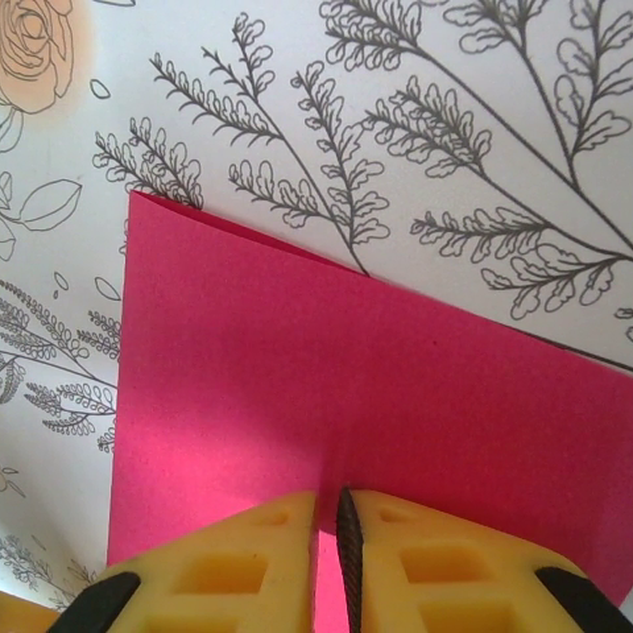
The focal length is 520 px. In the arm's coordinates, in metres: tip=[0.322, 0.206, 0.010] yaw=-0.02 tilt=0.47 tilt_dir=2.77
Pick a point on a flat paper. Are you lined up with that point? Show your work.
Flat paper: pixel (365, 383)
Where the gripper would land: (336, 512)
Offset right in the picture ≈ 0.006 m
Offset up in the picture ≈ 0.027 m
Picture right, in the arm's axes = (cos(yaw), sin(yaw)) = (cos(-0.02), sin(-0.02)) = (1.000, -0.020)
Picture up, in the arm's axes = (-sin(yaw), cos(yaw)) = (0.020, 1.000)
Move = offset right * picture right + offset up * picture up = 0.006 * (1.000, -0.020) + 0.027 * (0.020, 1.000) = (0.007, 0.027) m
Target = tip + move = (0.322, 0.206) + (0.007, 0.027) = (0.329, 0.233) m
Length of the move = sqrt(0.007^2 + 0.027^2) = 0.028 m
Lined up (within 0.02 m)? 0.028 >= 0.02, so no
